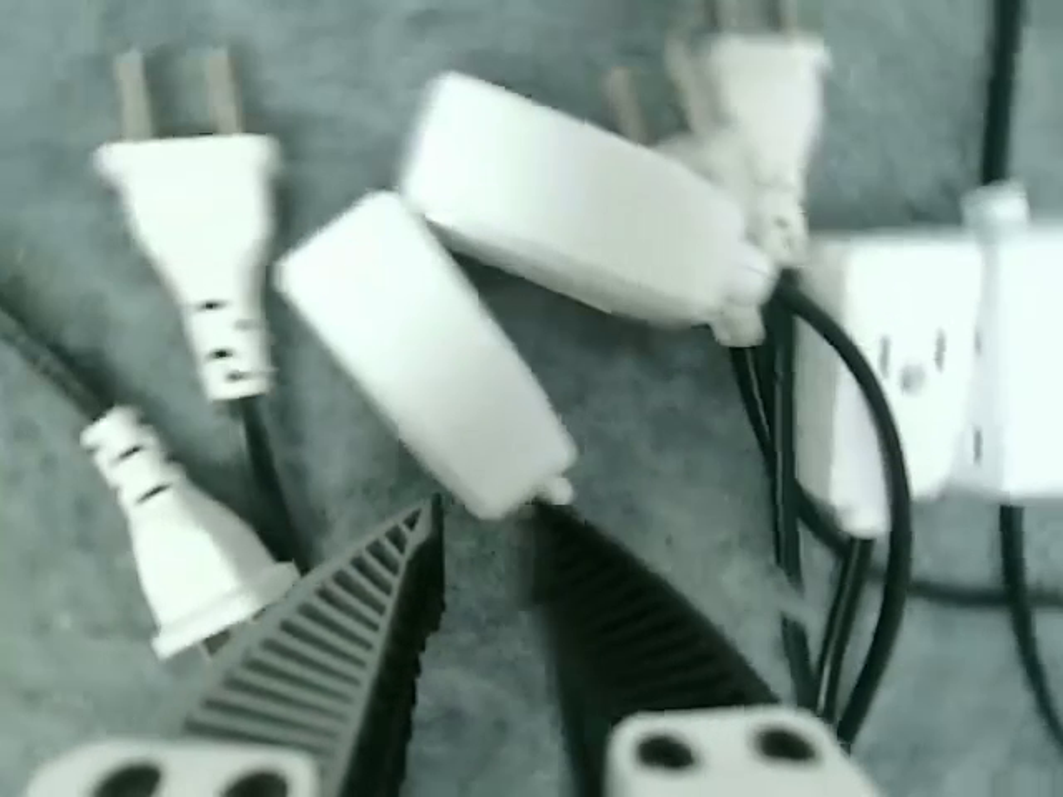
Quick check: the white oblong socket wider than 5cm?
No.
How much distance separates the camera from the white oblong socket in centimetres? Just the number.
10
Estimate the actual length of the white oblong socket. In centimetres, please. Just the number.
5
